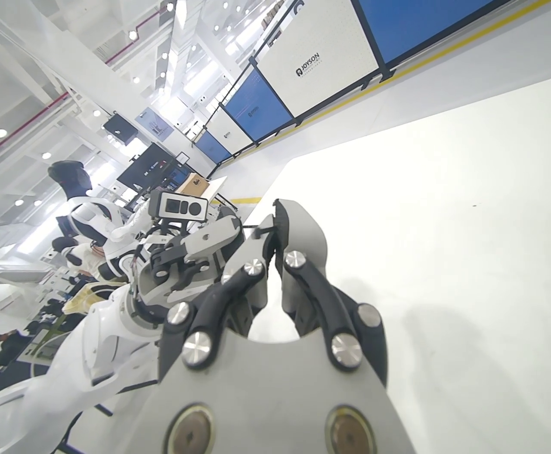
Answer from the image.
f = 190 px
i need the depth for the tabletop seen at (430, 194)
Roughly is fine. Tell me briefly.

0.3 metres.

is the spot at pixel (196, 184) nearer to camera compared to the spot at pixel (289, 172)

No

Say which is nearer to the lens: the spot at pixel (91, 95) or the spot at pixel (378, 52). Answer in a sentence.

The spot at pixel (378, 52) is the nearer one.

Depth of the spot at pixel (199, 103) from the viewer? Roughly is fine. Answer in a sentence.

It's 5.1 metres away.

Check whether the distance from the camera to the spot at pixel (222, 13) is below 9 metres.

Yes

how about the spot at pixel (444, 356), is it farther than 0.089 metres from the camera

Yes

